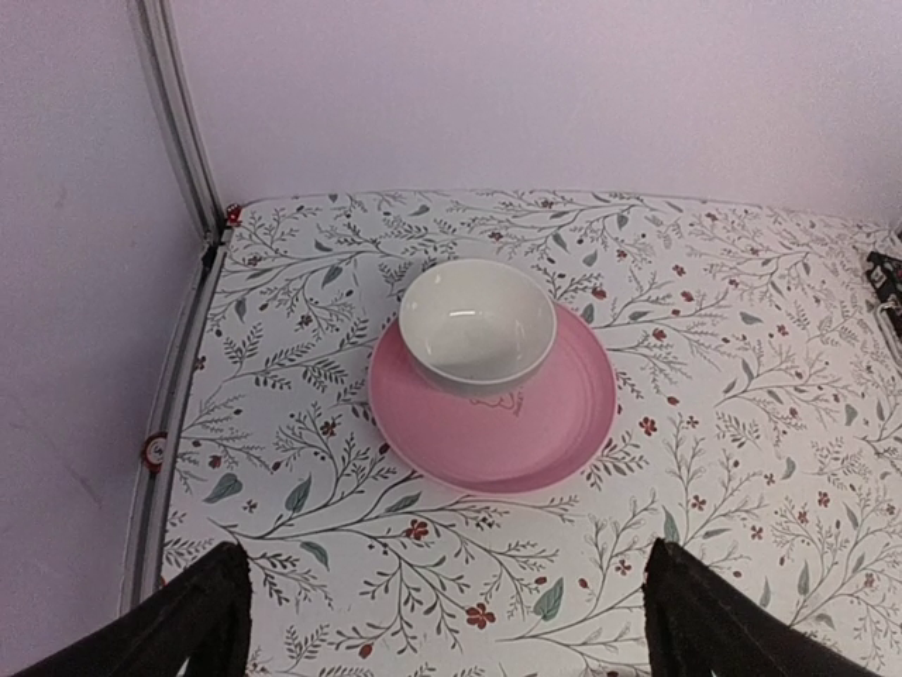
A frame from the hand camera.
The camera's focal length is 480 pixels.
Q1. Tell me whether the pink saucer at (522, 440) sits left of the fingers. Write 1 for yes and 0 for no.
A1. 0

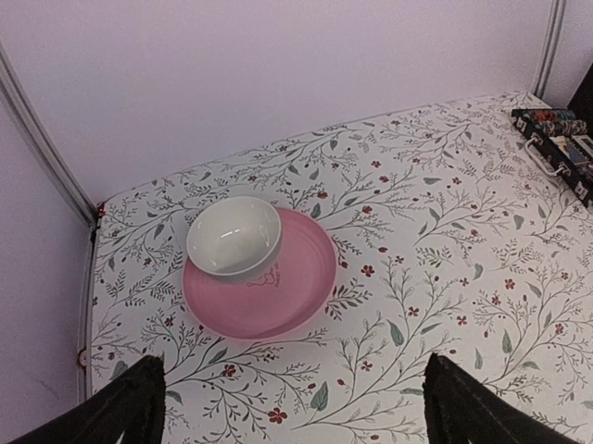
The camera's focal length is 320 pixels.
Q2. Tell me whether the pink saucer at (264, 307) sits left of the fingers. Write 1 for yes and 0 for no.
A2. 1

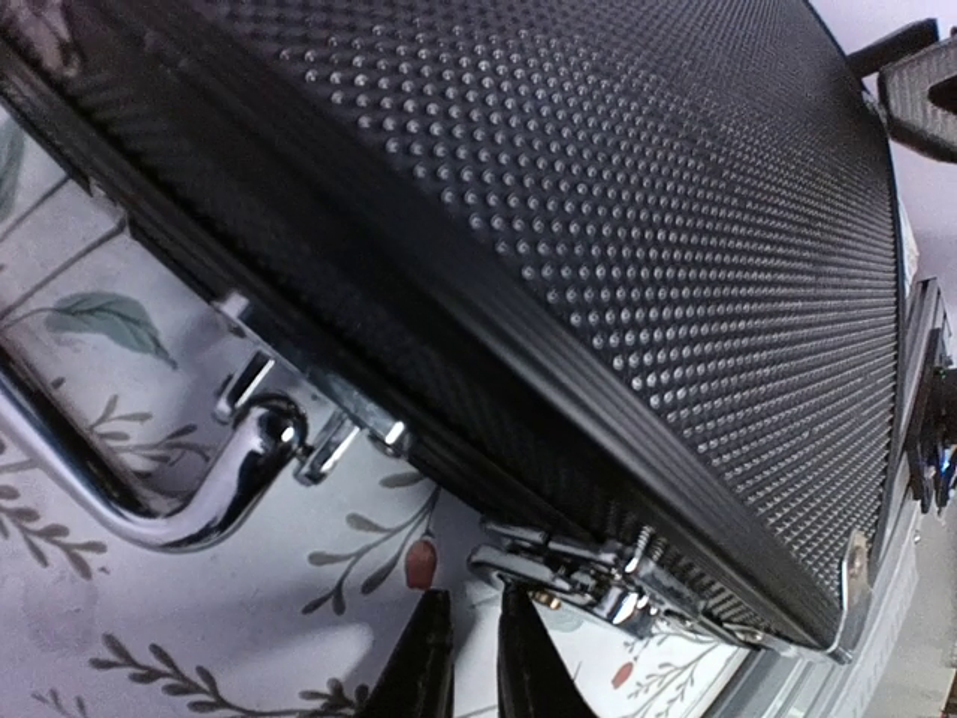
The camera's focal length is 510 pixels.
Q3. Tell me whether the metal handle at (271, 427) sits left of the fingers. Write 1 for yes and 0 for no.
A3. 1

